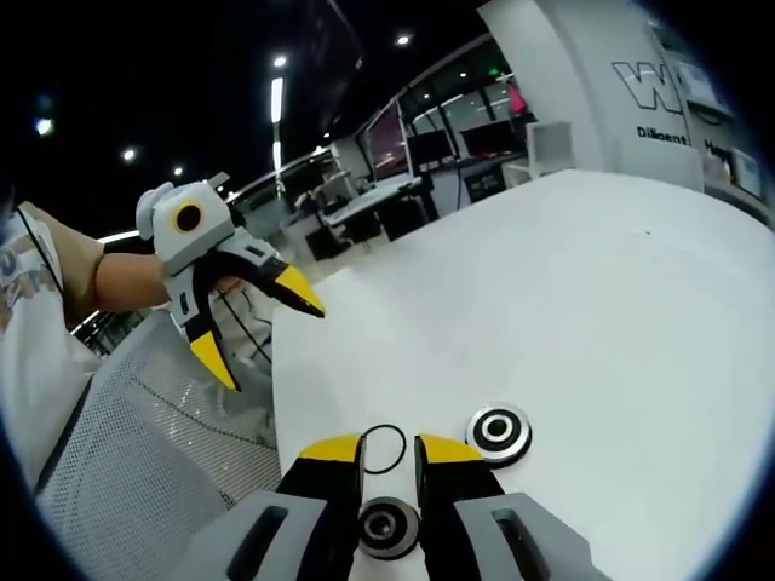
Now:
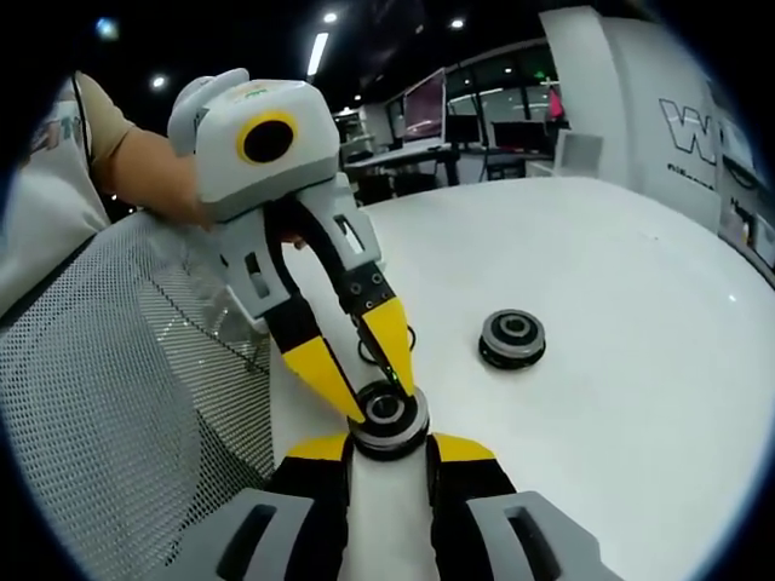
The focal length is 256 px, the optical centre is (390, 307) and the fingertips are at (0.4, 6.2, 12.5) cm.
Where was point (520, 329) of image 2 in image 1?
[502, 432]
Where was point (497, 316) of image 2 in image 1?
[478, 420]
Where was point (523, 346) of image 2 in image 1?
[506, 450]
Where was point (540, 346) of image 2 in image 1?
[524, 437]
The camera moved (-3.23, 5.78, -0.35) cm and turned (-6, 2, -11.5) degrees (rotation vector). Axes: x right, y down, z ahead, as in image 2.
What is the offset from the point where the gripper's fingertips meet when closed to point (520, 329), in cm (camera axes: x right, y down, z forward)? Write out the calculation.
Match in image 1: (502, 432)
Lens distortion: too large to triangulate
Depth: about 14.6 cm
Right of the camera: about 8.1 cm
Down from the camera: about 1.4 cm
Offset = (right, down, depth) - fingertips = (8.1, 1.4, 14.6) - (0.4, 6.2, 12.5) = (7.7, -4.8, 2.1) cm
Between the fingers? no
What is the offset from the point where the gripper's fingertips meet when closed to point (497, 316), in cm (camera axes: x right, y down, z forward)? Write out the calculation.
Match in image 1: (478, 420)
Lens distortion: too large to triangulate
Depth: about 15.9 cm
Right of the camera: about 7.0 cm
Down from the camera: about 0.6 cm
Offset = (right, down, depth) - fingertips = (7.0, 0.6, 15.9) - (0.4, 6.2, 12.5) = (6.6, -5.6, 3.4) cm
Between the fingers? no
